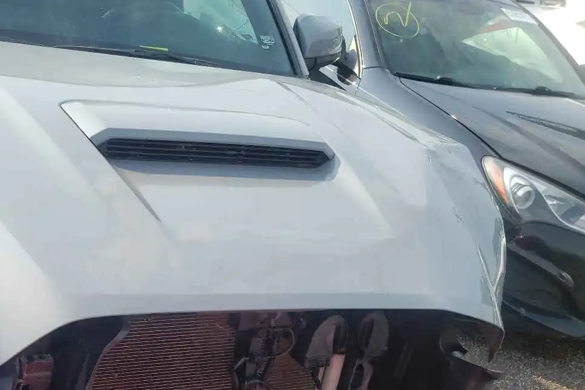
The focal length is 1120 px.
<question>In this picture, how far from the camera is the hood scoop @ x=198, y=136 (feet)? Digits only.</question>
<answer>7.2</answer>
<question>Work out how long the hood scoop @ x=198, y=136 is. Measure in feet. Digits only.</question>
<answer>1.8</answer>
